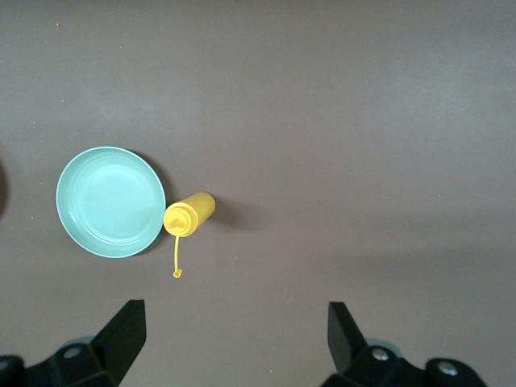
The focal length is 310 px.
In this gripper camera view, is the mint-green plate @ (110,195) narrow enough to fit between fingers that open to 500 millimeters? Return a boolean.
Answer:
true
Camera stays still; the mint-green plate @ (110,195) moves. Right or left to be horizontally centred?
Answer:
right
